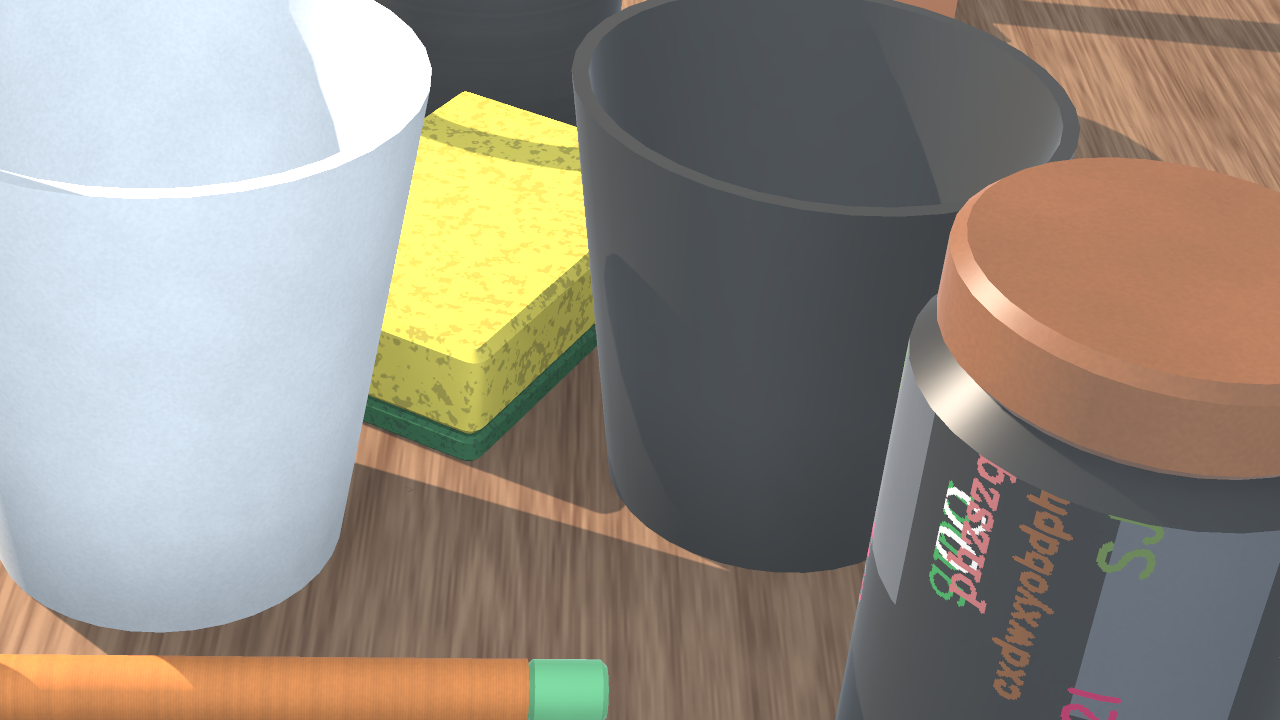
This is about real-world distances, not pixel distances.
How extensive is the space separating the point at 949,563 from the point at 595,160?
0.356 feet

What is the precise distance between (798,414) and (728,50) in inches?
3.31

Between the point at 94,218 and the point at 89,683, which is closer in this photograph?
the point at 94,218

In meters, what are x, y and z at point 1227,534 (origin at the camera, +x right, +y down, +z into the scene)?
(0.076, 0.022, 0.270)

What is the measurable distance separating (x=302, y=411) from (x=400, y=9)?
0.582 feet

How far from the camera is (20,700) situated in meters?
0.339

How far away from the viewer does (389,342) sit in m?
0.410

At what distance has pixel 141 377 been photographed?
0.327 meters

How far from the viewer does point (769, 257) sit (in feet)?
1.136

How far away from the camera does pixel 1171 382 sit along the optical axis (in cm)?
26.3

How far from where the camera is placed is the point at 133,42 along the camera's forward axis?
0.380m

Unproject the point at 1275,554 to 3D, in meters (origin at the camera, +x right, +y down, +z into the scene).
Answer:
(0.083, 0.025, 0.274)

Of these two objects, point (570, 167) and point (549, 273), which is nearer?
point (549, 273)

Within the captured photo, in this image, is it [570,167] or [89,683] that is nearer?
[89,683]

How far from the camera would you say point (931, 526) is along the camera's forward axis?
29.3cm

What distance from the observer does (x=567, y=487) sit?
16.24 inches

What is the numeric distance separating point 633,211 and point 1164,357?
11.6 cm

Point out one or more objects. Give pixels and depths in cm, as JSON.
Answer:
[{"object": "cup", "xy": [774, 288], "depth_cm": 35.0}]
